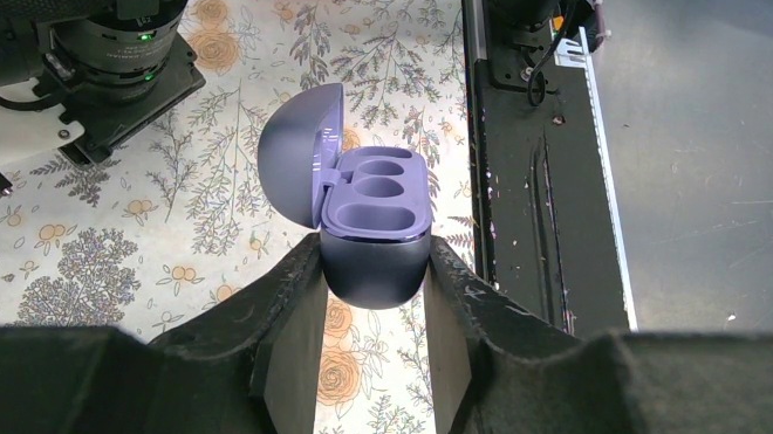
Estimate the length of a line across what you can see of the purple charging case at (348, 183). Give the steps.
True span ≈ 5.6 cm
Edges: (289, 99), (419, 284)
Apparent span = √((419 - 289)² + (284 - 99)²) = 226 px
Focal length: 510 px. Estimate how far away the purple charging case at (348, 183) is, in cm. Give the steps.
Depth = focal length × true span / apparent span = 510 × 5.6 / 226 = 12.6 cm
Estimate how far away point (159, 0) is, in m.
0.21
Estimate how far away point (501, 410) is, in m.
0.06
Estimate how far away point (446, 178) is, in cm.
44.2
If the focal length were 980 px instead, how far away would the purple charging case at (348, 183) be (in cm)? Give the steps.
Depth = focal length × true span / apparent span = 980 × 5.6 / 226 = 24.3 cm
